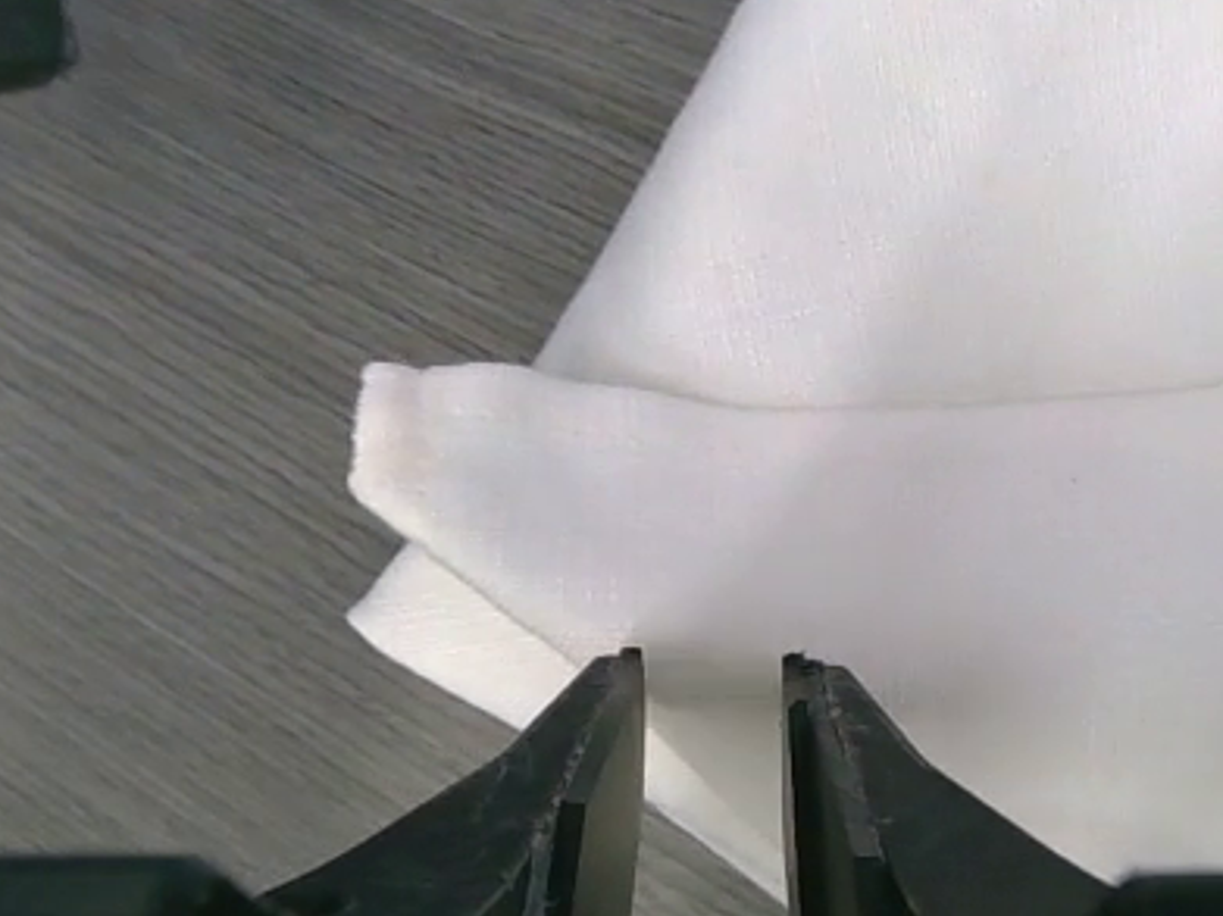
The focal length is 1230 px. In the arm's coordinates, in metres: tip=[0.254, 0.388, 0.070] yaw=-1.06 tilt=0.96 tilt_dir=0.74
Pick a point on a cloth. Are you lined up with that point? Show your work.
Cloth: at (1146, 326)
Spot straight below the gripper: (770, 689)
Error right in the image ≈ 0.051 m
Error up in the image ≈ 0.052 m
Image right, in the arm's axes = (cos(yaw), sin(yaw)) = (cos(-1.06), sin(-1.06)) = (0.489, -0.872)
Image up, in the arm's axes = (-sin(yaw), cos(yaw)) = (0.872, 0.489)
Move = error right * image right + error up * image up = 0.051 * (0.489, -0.872) + 0.052 * (0.872, 0.489) = (0.070, -0.019) m
Target = tip + move = (0.254, 0.388) + (0.070, -0.019) = (0.324, 0.369) m
Length of the move = sqrt(0.070^2 + (-0.019)^2) = 0.073 m
Lined up (within 0.02 m)? 0.073 >= 0.02, so no
